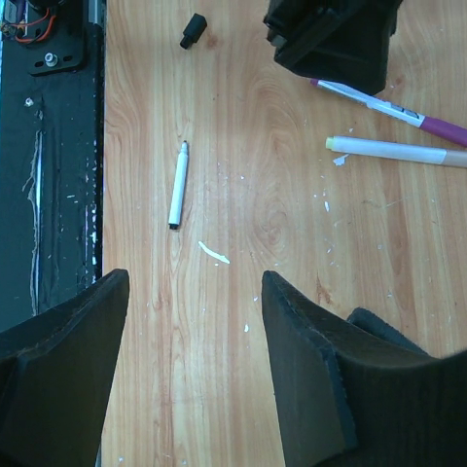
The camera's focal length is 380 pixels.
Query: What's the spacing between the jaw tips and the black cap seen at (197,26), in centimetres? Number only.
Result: 30.7
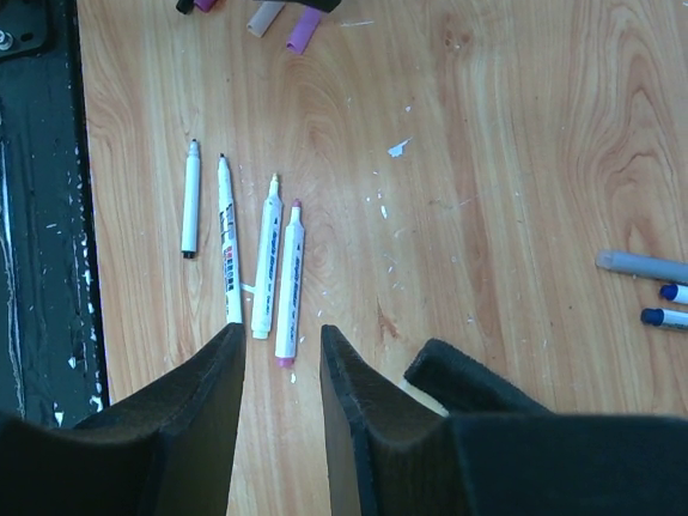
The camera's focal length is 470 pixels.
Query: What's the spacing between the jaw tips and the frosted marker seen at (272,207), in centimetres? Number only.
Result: 17.5
